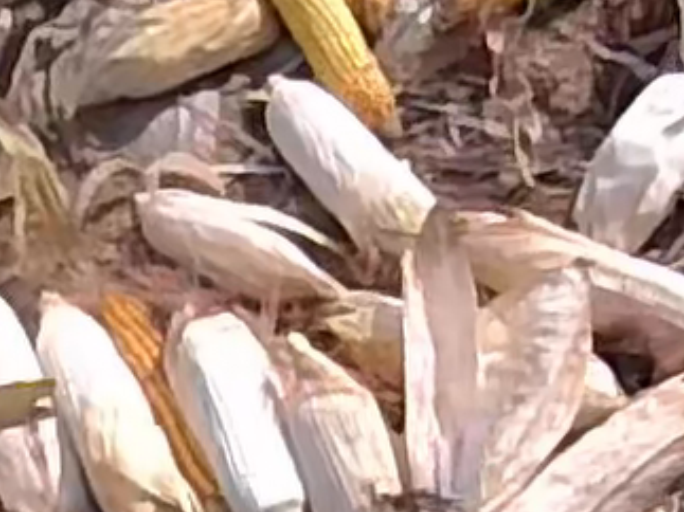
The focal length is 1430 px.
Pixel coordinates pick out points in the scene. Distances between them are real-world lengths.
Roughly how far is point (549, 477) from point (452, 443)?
70mm

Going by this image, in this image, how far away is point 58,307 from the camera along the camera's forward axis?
3.619 ft

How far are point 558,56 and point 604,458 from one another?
43.6 centimetres

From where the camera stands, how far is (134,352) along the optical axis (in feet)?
3.487

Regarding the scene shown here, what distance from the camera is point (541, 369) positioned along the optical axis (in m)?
0.994

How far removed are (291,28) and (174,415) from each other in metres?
0.399

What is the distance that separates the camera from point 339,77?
48.19 inches

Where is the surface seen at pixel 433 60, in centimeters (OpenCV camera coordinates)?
(8.1, -17.5, 127.9)

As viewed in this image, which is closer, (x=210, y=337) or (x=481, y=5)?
(x=210, y=337)

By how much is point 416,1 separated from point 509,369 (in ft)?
1.428

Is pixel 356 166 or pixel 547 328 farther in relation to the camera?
pixel 356 166

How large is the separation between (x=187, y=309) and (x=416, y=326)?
0.173 meters

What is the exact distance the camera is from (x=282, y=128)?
1.190 meters

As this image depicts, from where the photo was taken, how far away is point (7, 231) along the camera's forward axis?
1.175 meters

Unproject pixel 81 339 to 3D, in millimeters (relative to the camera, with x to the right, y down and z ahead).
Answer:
(-191, 62, 1070)

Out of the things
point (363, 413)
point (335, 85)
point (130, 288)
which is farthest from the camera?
point (335, 85)

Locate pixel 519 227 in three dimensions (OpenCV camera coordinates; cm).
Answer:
(13.6, -2.2, 108.7)

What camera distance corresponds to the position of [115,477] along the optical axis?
0.970 m

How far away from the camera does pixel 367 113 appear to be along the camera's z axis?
1217 millimetres

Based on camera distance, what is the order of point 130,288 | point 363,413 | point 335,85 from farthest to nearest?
point 335,85, point 130,288, point 363,413

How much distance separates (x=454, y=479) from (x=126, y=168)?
406mm

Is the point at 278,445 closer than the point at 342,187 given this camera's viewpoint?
Yes

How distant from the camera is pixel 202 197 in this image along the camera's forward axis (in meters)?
1.161
